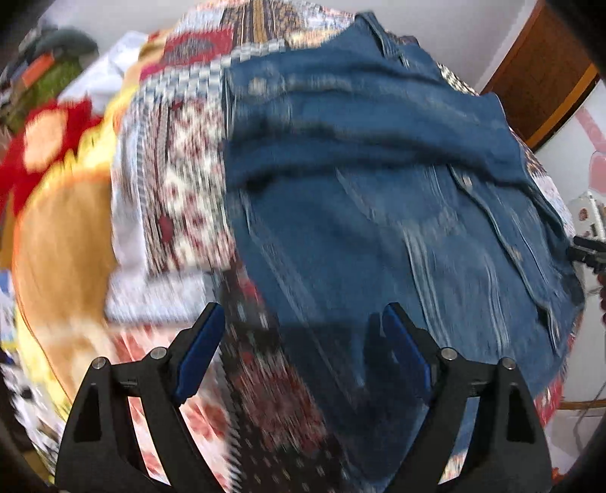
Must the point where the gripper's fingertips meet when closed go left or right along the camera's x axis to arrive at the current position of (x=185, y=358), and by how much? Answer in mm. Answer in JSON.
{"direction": "left", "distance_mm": 42}

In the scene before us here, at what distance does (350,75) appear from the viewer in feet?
0.628

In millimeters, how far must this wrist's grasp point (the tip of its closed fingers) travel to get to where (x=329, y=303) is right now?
18

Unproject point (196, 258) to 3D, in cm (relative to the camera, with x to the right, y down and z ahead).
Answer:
(-9.5, 1.2, 19.1)

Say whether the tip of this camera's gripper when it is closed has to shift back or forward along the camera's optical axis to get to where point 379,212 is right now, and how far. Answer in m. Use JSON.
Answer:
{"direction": "forward", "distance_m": 0.028}

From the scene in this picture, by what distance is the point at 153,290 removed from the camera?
0.593ft

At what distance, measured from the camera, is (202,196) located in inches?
7.89

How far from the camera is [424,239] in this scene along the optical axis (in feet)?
0.473

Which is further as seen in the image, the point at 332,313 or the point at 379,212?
the point at 379,212

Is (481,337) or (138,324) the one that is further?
(138,324)

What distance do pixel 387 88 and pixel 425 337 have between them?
0.788ft

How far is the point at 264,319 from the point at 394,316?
0.325 ft

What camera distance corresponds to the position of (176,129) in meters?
0.213

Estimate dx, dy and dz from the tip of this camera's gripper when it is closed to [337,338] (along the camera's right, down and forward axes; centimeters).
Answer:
(2.1, 2.3, 0.2)

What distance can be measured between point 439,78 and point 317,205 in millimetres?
340

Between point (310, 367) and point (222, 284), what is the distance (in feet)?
0.332

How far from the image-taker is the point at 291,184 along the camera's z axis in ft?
0.529

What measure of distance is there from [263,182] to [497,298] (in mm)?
206

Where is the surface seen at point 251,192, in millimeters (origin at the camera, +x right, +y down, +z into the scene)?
(-37, -37, 162)

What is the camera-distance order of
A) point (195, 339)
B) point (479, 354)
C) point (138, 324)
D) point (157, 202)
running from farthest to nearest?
point (157, 202)
point (138, 324)
point (479, 354)
point (195, 339)

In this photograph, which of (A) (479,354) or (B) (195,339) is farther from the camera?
(A) (479,354)

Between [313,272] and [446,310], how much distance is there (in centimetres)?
9.7

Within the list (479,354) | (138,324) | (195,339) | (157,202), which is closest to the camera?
(195,339)

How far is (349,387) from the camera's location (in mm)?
121

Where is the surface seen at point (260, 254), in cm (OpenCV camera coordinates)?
(-2.9, 0.7, 15.6)

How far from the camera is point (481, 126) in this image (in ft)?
0.746

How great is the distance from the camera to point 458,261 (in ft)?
0.458
